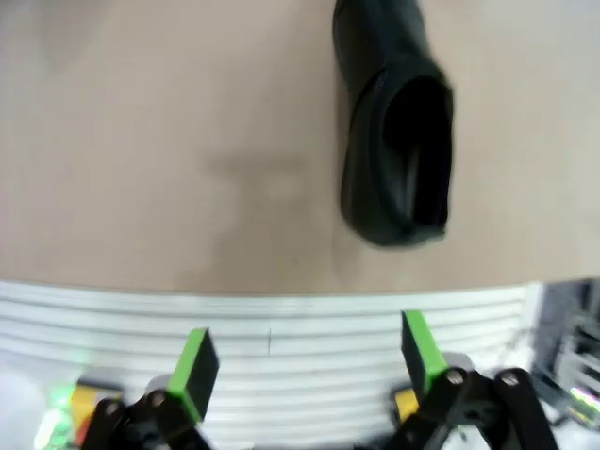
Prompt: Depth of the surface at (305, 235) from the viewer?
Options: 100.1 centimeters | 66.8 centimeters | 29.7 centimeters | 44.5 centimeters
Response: 29.7 centimeters

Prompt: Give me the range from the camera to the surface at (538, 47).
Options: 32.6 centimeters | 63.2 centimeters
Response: 32.6 centimeters

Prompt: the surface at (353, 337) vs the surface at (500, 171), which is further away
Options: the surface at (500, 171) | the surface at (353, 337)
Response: the surface at (353, 337)

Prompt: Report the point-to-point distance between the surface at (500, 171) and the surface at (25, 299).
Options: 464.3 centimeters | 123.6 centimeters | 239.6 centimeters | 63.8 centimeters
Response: 63.8 centimeters

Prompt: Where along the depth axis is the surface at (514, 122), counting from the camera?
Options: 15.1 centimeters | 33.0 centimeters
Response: 33.0 centimeters

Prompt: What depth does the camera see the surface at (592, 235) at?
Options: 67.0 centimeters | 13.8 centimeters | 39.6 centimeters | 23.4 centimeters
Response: 39.6 centimeters

